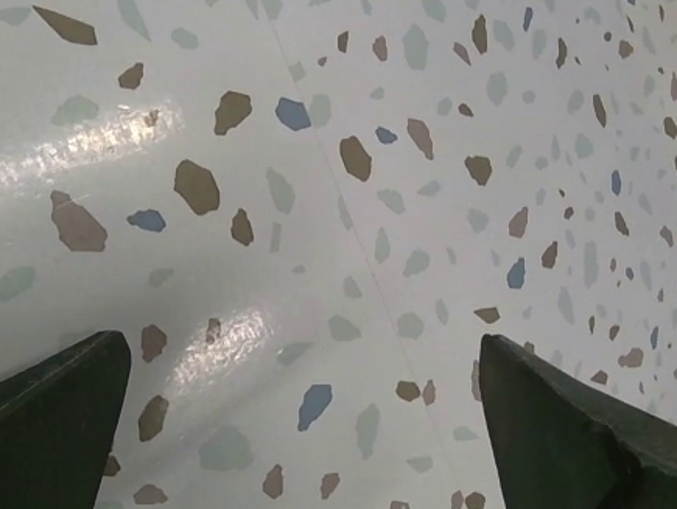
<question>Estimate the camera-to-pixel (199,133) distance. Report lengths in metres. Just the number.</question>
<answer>0.201</answer>
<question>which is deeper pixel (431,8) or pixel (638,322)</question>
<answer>pixel (638,322)</answer>
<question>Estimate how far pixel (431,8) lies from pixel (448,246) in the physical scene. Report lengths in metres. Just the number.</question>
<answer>0.110</answer>
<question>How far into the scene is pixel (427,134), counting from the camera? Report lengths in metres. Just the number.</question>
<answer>0.270</answer>
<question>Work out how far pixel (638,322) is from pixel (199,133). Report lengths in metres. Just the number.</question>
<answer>0.305</answer>
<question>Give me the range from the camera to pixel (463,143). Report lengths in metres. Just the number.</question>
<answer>0.285</answer>
